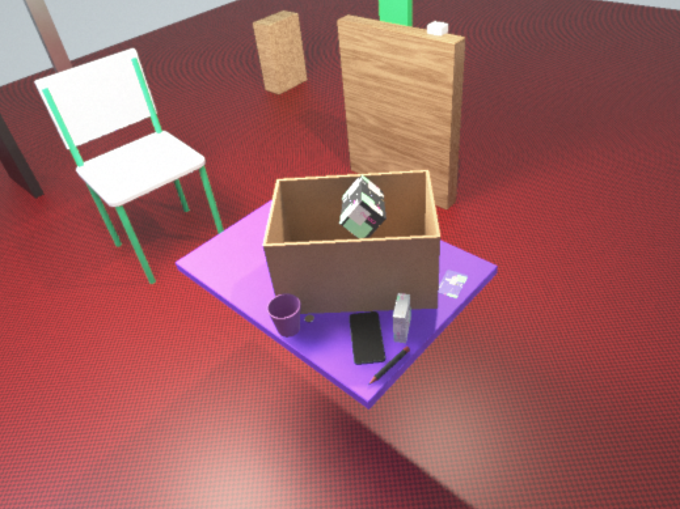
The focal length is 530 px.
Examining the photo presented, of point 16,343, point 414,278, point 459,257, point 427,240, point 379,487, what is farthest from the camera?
point 16,343

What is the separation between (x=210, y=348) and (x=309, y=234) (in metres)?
0.861

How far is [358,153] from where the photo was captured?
2806 millimetres

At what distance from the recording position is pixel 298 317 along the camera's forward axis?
1.201m

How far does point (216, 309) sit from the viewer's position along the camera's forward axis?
2224mm

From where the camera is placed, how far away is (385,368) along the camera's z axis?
112.6cm

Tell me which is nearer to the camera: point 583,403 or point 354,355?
point 354,355

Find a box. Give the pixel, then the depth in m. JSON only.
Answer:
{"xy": [401, 318], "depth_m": 1.134}

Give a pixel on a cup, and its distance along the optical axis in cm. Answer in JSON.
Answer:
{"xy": [283, 309], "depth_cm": 124.9}

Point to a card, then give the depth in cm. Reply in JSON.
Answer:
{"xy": [452, 283], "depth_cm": 131.1}

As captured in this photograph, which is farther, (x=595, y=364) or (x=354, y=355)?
(x=595, y=364)

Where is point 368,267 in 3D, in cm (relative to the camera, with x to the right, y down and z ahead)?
(6.4, 2.9, 117.4)

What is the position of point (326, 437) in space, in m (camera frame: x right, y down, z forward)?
(-0.042, 0.597, 1.740)

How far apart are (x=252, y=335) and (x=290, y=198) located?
0.894 m

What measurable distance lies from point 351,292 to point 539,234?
57.46 inches

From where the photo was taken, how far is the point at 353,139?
9.093 ft

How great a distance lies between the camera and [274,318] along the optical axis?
1179mm

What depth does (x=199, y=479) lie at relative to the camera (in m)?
1.674

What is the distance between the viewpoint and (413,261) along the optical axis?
1157mm

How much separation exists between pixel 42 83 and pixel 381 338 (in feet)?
5.786
